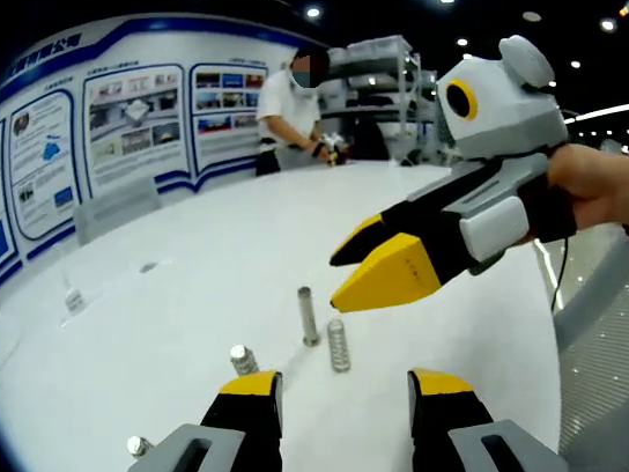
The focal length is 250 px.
1. how far between the bare pin at pixel 306,318 and the loose spring at pixel 338,345
Use a full sentence.
The real-world distance between the bare pin at pixel 306,318 and the loose spring at pixel 338,345 is approximately 1.4 in.
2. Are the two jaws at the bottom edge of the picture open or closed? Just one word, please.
Open
3. how much further is pixel 328,356 than pixel 507,117 from the cam
Use a full sentence.
The front-to-back separation from pixel 507,117 back to pixel 328,356 is 4.3 in.
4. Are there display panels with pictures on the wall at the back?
Yes, there are several.
5. Depth of the loose spring at pixel 338,345 from the viewer? Use a full sentence.
From where the picture was taken, the loose spring at pixel 338,345 is about 7.7 in away.
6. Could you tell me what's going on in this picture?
A hand-held gripper with yellow-tipped fingers is held over a white table with small metal parts on it, while someone in a white shirt stands in the background.
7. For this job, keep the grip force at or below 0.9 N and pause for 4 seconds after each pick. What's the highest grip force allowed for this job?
0.9 N
